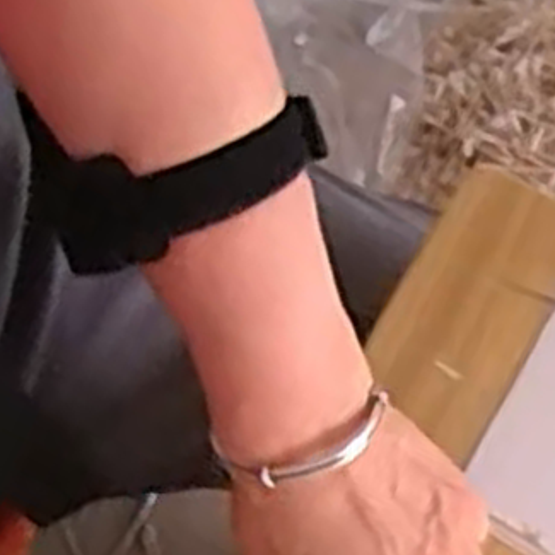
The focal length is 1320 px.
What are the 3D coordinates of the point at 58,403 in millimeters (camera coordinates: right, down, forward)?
(-83, 48, 503)

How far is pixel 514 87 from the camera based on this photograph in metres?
0.902

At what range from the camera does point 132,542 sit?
0.930 metres

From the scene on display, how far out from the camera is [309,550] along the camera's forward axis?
1.374 ft

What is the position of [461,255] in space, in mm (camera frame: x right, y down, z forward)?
(71, -8, 510)

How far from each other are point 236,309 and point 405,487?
8.8 cm

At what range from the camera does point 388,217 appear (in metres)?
0.578

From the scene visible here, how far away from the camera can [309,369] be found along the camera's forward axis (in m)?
0.406

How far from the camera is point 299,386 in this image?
1.329ft

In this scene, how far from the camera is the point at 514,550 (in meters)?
0.486

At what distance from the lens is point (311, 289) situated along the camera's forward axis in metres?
0.408

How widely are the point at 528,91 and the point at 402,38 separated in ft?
0.309

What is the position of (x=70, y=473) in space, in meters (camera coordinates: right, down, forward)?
(-0.081, 0.077, 0.519)

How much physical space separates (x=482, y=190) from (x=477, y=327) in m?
0.054

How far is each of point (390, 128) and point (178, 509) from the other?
0.307 m

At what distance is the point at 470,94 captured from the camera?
0.904 meters

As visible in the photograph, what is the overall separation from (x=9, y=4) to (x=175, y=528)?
0.614 meters
